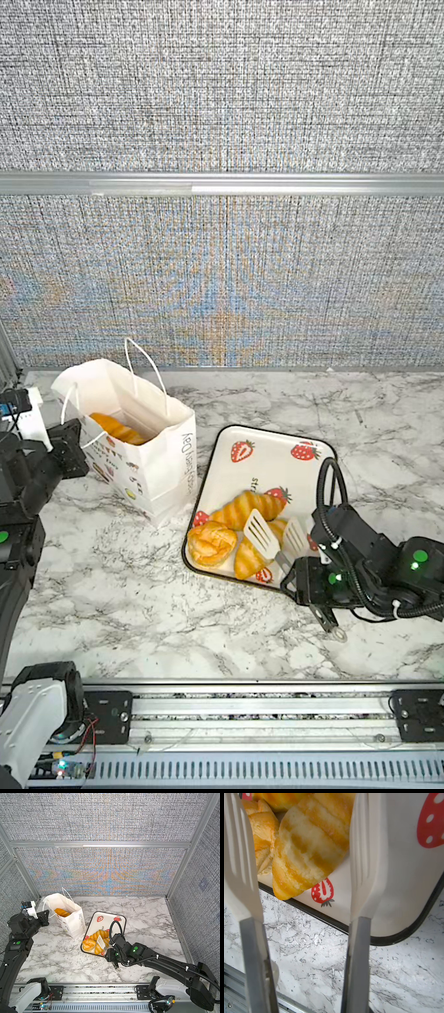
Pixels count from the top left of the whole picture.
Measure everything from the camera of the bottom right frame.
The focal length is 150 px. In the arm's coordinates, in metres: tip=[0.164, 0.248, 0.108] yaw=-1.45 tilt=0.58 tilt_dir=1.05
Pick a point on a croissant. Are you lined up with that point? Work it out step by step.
Croissant: pixel (308, 849)
Spot straight below the gripper: (354, 953)
Gap right in the picture ≈ -0.031 m
Gap up in the picture ≈ 0.102 m
Picture right, in the arm's axes = (cos(yaw), sin(yaw)) = (cos(-1.45), sin(-1.45)) = (0.121, -0.993)
Picture up, in the arm's axes = (-sin(yaw), cos(yaw)) = (0.993, 0.121)
Move = gap right × picture right + gap up × picture up = -0.031 × (0.121, -0.993) + 0.102 × (0.993, 0.121) = (0.098, 0.043) m
New position = tip + move = (0.164, 0.248) + (0.098, 0.043) = (0.262, 0.291) m
Distance to move = √(0.098² + 0.043²) = 0.107 m
Lined up (within 0.02 m)? 0.107 ≥ 0.02, so no
